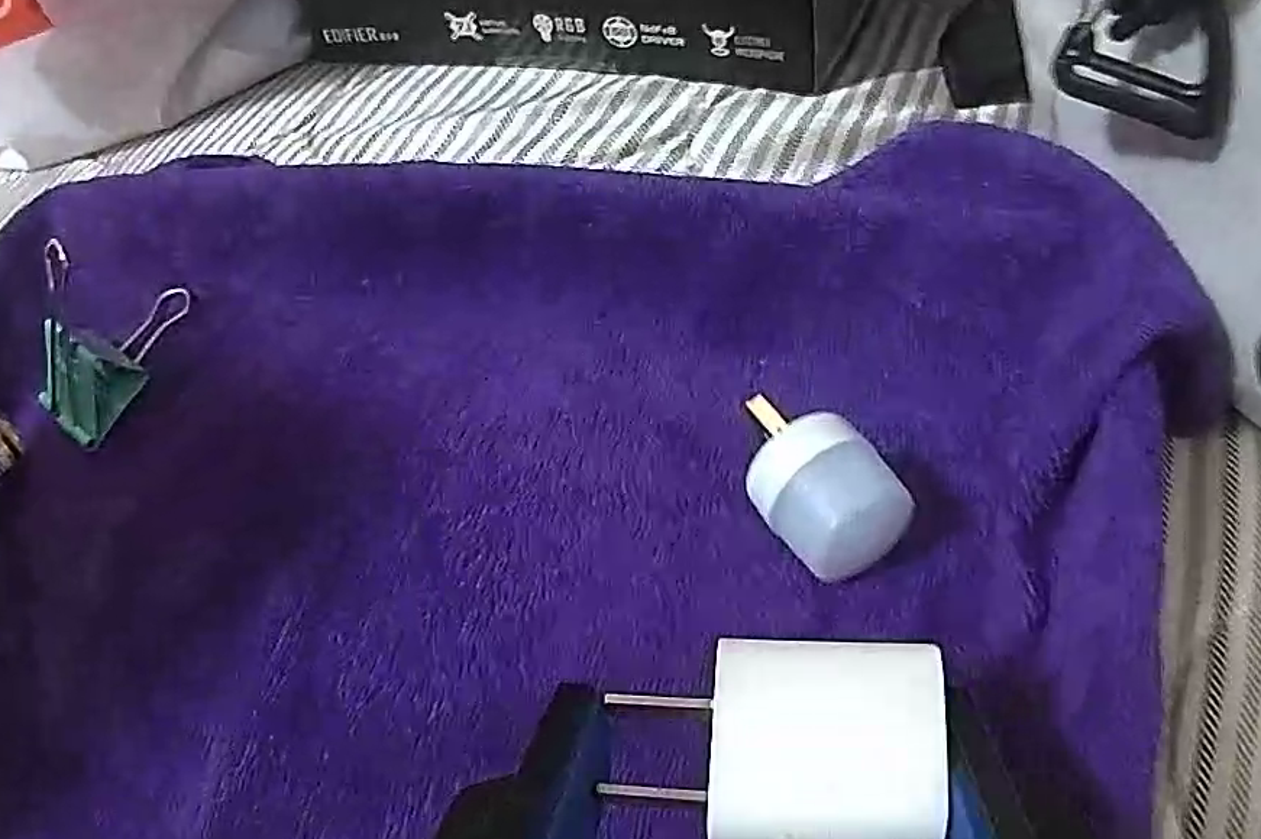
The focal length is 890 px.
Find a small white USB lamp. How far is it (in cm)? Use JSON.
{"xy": [830, 498], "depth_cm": 14.8}
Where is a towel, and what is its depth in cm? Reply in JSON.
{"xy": [458, 440], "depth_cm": 18.5}
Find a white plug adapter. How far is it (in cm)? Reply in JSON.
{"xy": [830, 754], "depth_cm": 10.0}
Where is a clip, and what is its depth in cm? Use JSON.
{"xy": [91, 382], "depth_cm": 18.4}
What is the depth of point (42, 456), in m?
0.19
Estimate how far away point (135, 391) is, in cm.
19.7
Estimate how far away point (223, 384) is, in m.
0.20
